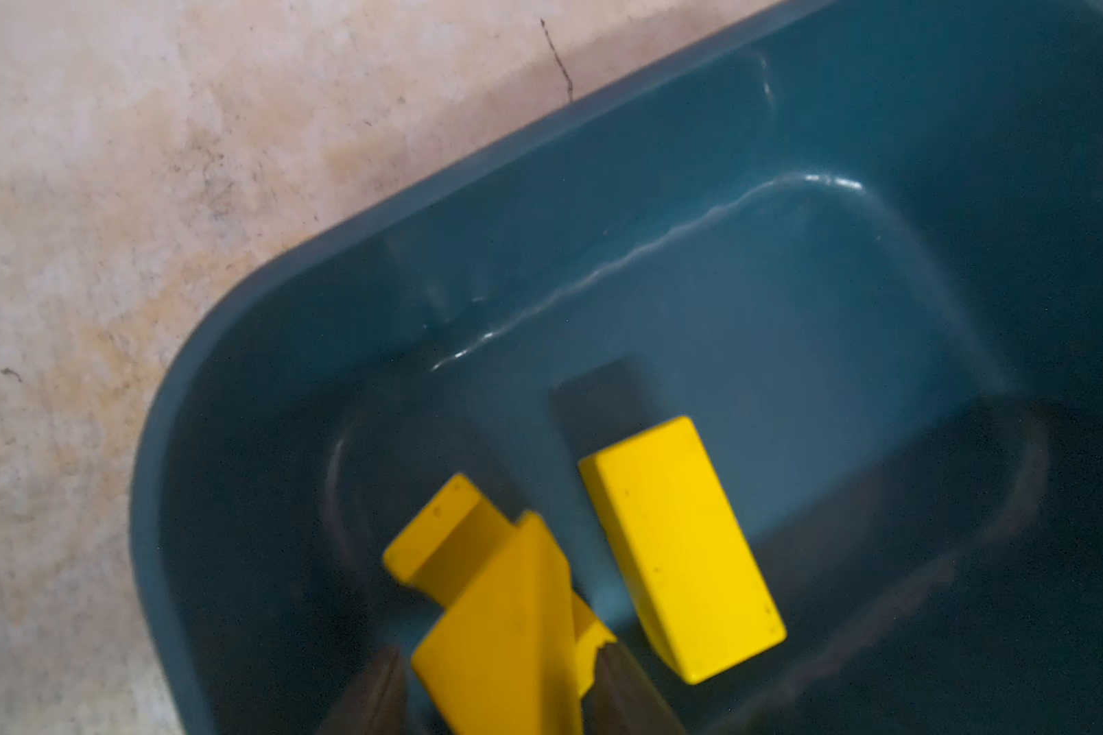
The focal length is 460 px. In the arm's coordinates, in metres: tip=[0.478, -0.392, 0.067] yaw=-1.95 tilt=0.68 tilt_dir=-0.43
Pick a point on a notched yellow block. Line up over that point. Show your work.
Notched yellow block: pixel (442, 542)
Where the gripper would land: (495, 668)
Offset right in the image ≈ -0.013 m
Offset up in the image ≈ 0.023 m
Image right, in the arm's axes = (cos(yaw), sin(yaw)) = (cos(-1.95), sin(-1.95)) = (-0.370, -0.929)
Image up, in the arm's axes = (-sin(yaw), cos(yaw)) = (0.929, -0.370)
Move = offset right × image right + offset up × image up = -0.013 × (-0.370, -0.929) + 0.023 × (0.929, -0.370) = (0.026, 0.004) m
Goal = tip + move = (0.478, -0.392) + (0.026, 0.004) = (0.504, -0.388) m
Distance to move = √(0.026² + 0.004²) = 0.026 m
Already lined up (within 0.02 m)? 0.026 ≥ 0.02, so no
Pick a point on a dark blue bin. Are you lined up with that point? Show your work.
Dark blue bin: pixel (329, 242)
Where the gripper would land: (495, 668)
Offset right in the image ≈ -0.033 m
Offset up in the image ≈ 0.078 m
Image right, in the arm's axes = (cos(yaw), sin(yaw)) = (cos(-1.95), sin(-1.95)) = (-0.370, -0.929)
Image up, in the arm's axes = (-sin(yaw), cos(yaw)) = (0.929, -0.370)
Move = offset right × image right + offset up × image up = -0.033 × (-0.370, -0.929) + 0.078 × (0.929, -0.370) = (0.085, 0.002) m
Goal = tip + move = (0.478, -0.392) + (0.085, 0.002) = (0.563, -0.390) m
Distance to move = √(0.085² + 0.002²) = 0.085 m
Lined up (within 0.02 m)? 0.085 ≥ 0.02, so no
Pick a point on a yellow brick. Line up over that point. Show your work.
Yellow brick: pixel (681, 549)
Where the gripper would land: (495, 668)
Offset right in the image ≈ 0.048 m
Offset up in the image ≈ 0.021 m
Image right, in the arm's axes = (cos(yaw), sin(yaw)) = (cos(-1.95), sin(-1.95)) = (-0.370, -0.929)
Image up, in the arm's axes = (-sin(yaw), cos(yaw)) = (0.929, -0.370)
Move = offset right × image right + offset up × image up = 0.048 × (-0.370, -0.929) + 0.021 × (0.929, -0.370) = (0.002, -0.052) m
Goal = tip + move = (0.478, -0.392) + (0.002, -0.052) = (0.480, -0.444) m
Distance to move = √(0.002² + (-0.052)²) = 0.052 m
Already lined up (within 0.02 m)? 0.052 ≥ 0.02, so no
